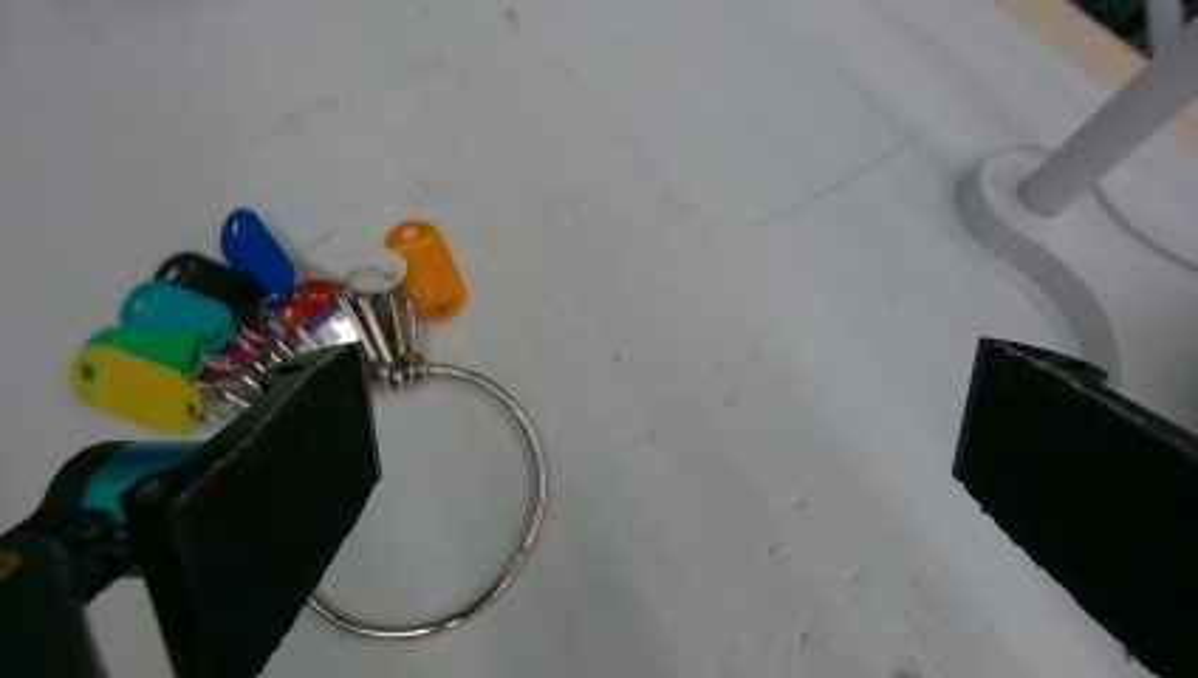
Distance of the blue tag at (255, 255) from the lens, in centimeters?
22.1cm
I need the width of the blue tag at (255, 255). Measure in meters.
0.016m
